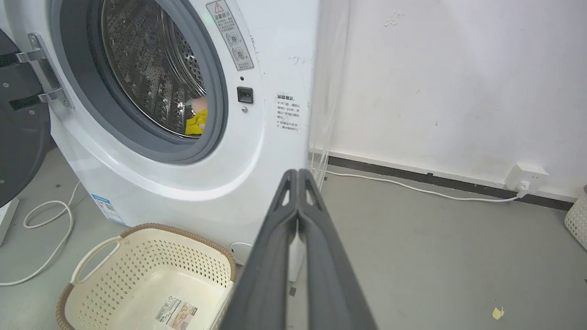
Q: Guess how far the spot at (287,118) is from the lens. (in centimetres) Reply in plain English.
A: Along the camera's viewing axis, the spot at (287,118) is 29.4 cm out.
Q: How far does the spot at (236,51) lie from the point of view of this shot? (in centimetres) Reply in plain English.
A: The z-distance from the camera to the spot at (236,51) is 28.4 cm.
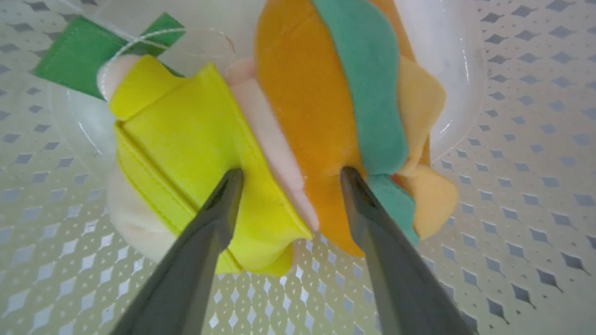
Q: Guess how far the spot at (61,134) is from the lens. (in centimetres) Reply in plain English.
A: Along the camera's viewing axis, the spot at (61,134) is 14.4 cm out.
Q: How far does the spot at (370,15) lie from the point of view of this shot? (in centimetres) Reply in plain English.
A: The z-distance from the camera to the spot at (370,15) is 8.2 cm.
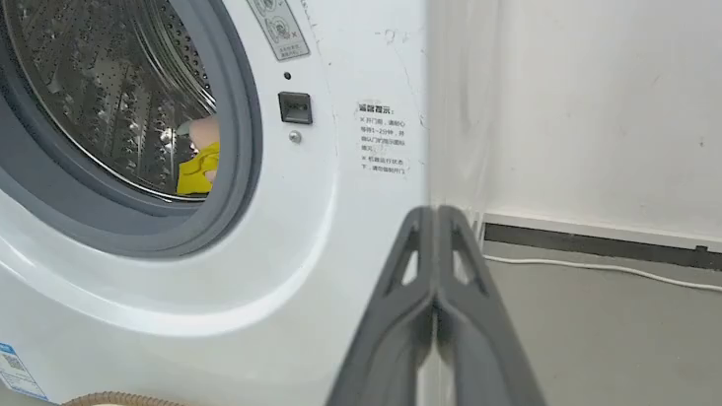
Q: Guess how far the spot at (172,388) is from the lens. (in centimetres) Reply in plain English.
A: Along the camera's viewing axis, the spot at (172,388) is 56.9 cm out.
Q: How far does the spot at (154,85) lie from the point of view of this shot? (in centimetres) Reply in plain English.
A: The z-distance from the camera to the spot at (154,85) is 64.8 cm.
